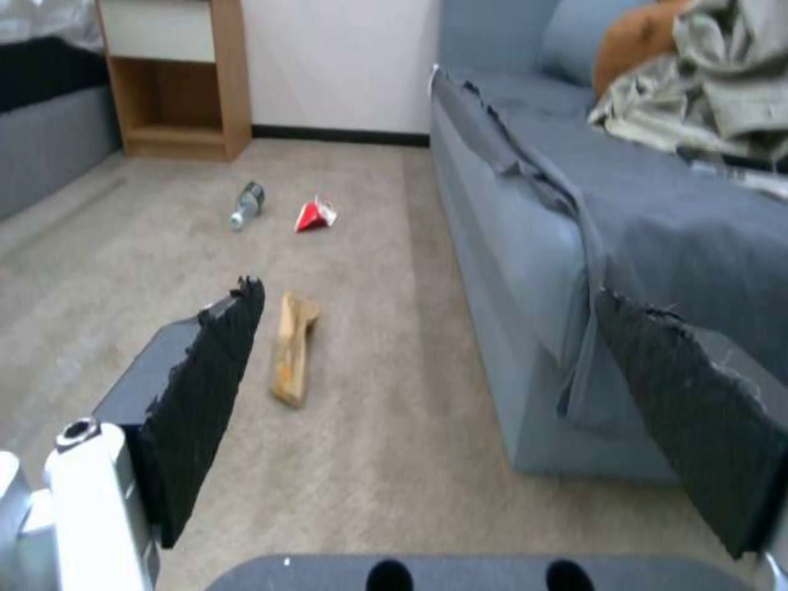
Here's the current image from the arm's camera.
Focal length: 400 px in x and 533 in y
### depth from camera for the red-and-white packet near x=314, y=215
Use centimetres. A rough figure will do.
116

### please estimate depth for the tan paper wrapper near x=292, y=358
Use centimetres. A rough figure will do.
65

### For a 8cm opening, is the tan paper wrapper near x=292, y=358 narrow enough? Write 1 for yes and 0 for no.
1

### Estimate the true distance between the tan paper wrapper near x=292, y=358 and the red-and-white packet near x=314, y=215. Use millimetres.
567

